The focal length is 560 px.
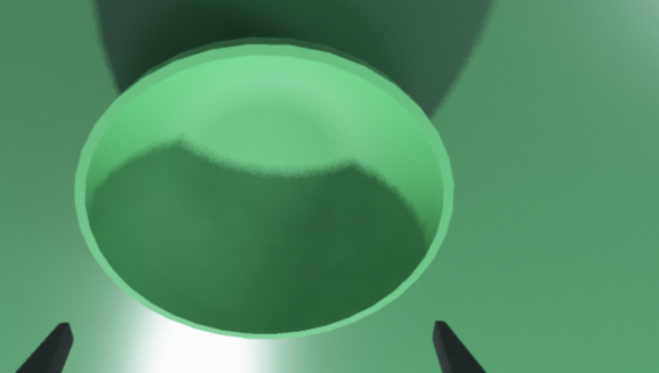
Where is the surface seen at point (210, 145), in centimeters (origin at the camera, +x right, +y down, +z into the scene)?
(-4.2, -1.4, 19.1)

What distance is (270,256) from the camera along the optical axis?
21.7 cm

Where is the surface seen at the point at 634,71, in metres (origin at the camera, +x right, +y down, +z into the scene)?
(0.100, -0.038, 0.194)

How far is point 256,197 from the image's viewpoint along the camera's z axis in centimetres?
20.6

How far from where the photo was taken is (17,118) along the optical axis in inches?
7.13

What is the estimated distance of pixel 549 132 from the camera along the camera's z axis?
0.675 ft

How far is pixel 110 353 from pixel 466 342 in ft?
0.556

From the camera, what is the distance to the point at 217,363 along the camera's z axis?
270 mm

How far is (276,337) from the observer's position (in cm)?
20.6

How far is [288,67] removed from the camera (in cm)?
17.0

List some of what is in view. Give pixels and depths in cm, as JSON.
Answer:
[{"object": "bowl", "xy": [264, 189], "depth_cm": 20.4}]

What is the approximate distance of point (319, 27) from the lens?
0.173 meters
